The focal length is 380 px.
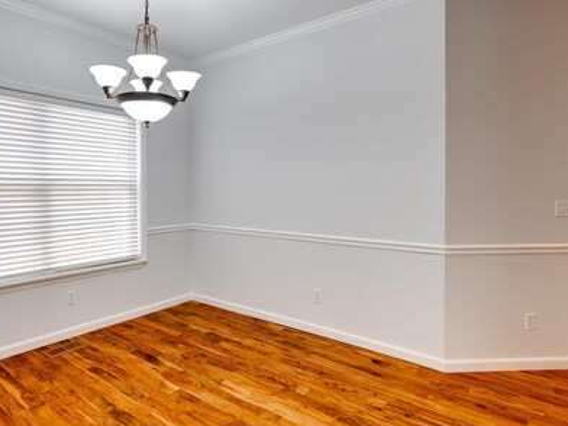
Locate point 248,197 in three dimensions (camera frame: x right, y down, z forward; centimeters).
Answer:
(-40, -17, 397)

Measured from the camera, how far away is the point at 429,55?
3.00 metres

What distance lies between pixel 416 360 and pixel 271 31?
3062 millimetres

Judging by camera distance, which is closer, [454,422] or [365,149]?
[454,422]

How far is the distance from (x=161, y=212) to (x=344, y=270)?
1989 mm

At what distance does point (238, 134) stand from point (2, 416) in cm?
303

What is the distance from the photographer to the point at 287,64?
143 inches

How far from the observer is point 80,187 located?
324 cm

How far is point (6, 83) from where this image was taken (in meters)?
2.60

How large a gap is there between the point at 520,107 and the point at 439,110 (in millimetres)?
566

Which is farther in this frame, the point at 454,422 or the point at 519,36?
the point at 519,36

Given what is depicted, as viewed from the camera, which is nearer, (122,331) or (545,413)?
(545,413)

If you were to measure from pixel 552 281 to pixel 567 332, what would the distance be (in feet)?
1.27

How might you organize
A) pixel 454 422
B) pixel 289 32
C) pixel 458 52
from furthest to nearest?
pixel 289 32 > pixel 458 52 > pixel 454 422

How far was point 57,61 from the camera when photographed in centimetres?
294

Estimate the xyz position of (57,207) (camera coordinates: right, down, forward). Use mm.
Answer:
(-2001, -43, 3071)

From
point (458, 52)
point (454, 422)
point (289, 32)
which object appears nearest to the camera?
point (454, 422)

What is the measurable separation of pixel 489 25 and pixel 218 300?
3.45 meters

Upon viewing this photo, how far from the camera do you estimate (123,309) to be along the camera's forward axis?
3.66 metres

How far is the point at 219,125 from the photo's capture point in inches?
162

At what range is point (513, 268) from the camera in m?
3.15

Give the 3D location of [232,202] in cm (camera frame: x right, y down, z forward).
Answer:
(-59, -12, 409)

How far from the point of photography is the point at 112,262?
11.6 ft
